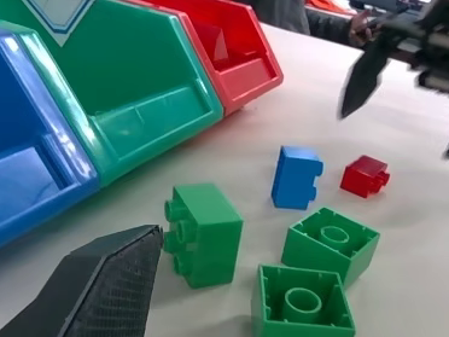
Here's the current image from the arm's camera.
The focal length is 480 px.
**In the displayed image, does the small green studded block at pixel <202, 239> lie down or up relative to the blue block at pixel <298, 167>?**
down

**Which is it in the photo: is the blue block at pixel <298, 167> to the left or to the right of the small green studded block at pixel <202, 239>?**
right

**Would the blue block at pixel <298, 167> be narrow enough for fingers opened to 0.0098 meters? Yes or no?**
no

